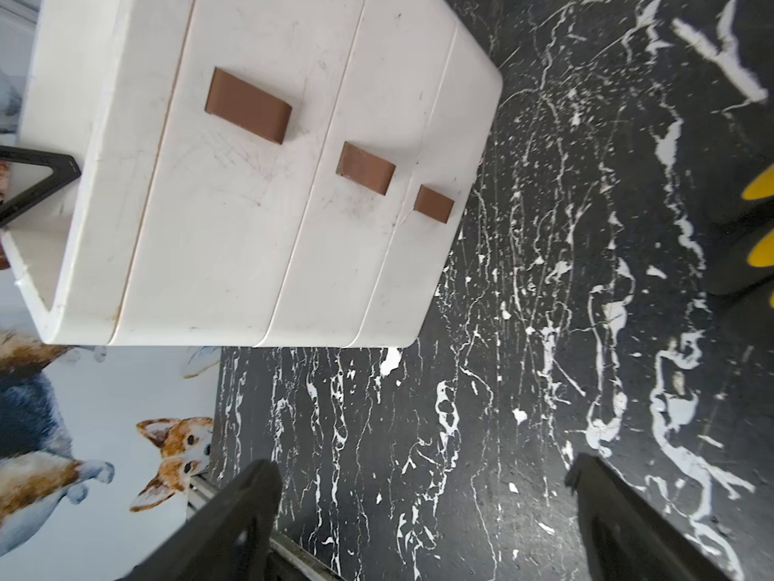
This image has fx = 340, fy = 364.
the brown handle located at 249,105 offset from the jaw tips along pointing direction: 5.1 in
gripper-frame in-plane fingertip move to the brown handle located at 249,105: left 3.6 in; up 3.3 in
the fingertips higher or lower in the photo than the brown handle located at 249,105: lower
